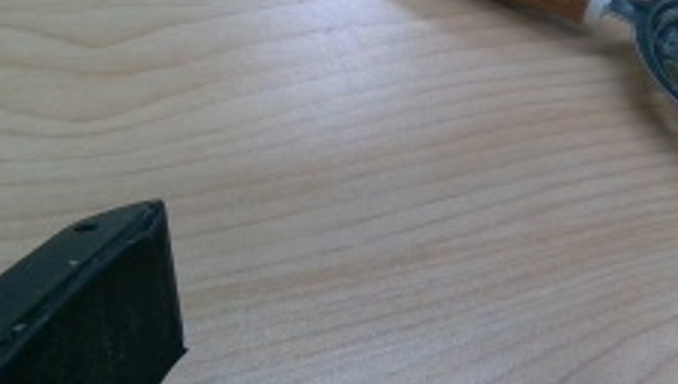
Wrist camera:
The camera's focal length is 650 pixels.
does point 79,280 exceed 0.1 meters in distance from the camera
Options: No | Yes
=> No
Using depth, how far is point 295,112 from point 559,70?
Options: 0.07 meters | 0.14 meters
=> 0.07 meters
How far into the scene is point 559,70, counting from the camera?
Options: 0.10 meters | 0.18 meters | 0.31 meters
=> 0.18 meters
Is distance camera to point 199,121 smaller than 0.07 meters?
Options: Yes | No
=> No
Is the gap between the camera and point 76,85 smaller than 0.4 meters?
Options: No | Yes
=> Yes
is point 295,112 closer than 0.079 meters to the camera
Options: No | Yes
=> No
